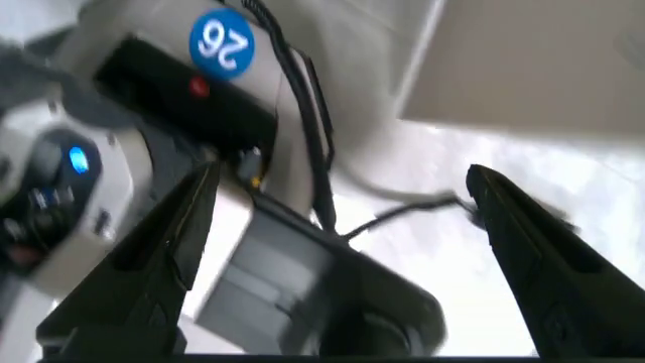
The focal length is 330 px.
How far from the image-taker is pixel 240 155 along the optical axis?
524mm

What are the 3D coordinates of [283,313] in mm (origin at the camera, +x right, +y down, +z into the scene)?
(-41, 146, 364)

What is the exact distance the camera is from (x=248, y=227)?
337 mm

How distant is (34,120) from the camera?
1.000 feet

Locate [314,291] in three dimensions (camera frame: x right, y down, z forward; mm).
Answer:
(-6, 118, 350)

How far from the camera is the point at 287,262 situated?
13.67 inches

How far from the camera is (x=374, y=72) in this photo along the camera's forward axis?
0.72 metres

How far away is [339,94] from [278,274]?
1.606 feet

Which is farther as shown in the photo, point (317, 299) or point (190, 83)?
point (190, 83)

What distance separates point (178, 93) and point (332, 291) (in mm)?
375

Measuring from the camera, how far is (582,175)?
0.74 meters

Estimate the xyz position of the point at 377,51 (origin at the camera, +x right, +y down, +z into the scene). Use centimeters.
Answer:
(12.0, -27.4, 70.6)

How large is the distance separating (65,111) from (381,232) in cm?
66.0

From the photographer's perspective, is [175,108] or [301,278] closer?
[301,278]

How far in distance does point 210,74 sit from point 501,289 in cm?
81.4

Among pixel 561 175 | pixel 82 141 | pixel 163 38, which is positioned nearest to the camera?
pixel 82 141

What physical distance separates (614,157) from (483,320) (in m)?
0.49

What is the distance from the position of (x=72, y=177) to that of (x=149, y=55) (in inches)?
10.32

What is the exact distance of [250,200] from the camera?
332 millimetres

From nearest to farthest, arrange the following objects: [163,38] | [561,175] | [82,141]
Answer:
1. [82,141]
2. [163,38]
3. [561,175]

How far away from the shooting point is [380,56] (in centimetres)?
70.9

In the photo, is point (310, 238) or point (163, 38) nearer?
point (310, 238)

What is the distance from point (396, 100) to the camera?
0.73 m
